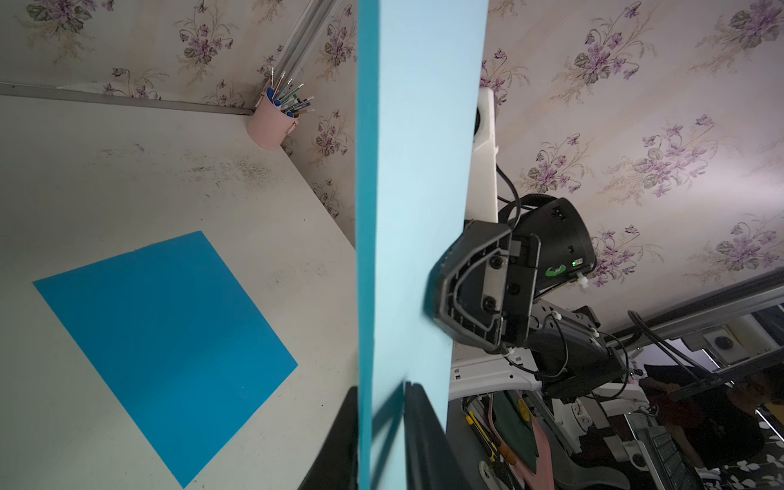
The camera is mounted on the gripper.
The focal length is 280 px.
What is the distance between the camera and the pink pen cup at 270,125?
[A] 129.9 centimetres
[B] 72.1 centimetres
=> B
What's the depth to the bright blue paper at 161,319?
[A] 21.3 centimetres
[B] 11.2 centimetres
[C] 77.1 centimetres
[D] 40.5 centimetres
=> D
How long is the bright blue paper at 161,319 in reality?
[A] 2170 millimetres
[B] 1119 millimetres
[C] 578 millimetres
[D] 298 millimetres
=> D
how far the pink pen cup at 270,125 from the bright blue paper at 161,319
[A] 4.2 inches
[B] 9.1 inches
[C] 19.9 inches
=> C
